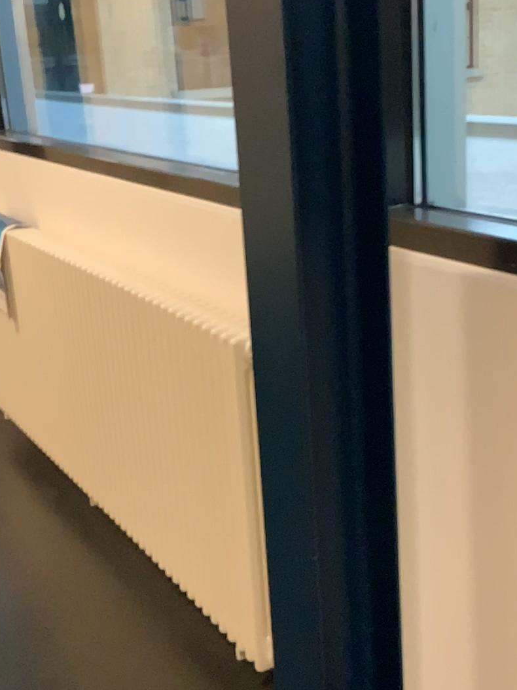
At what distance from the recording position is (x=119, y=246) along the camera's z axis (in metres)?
2.83

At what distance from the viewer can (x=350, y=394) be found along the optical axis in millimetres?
1566

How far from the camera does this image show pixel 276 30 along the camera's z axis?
1.33 metres

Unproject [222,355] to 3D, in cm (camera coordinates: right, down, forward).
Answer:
(-7, 2, 214)

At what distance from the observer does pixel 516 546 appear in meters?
1.58

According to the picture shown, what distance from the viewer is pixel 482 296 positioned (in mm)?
1536

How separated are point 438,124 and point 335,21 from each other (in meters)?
0.43

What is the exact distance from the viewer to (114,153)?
116 inches

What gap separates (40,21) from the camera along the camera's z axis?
4.36m

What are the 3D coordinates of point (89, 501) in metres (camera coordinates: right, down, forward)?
(-0.52, 0.49, 3.32)

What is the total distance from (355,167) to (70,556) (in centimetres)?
187

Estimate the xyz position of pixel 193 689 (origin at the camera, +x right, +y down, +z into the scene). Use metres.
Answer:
(-0.15, 0.77, 2.36)

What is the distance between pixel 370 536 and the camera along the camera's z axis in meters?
1.64

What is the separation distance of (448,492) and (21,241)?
215 centimetres

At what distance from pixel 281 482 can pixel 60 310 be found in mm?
1712

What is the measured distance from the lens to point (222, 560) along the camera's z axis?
2358mm

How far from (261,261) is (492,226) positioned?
404mm
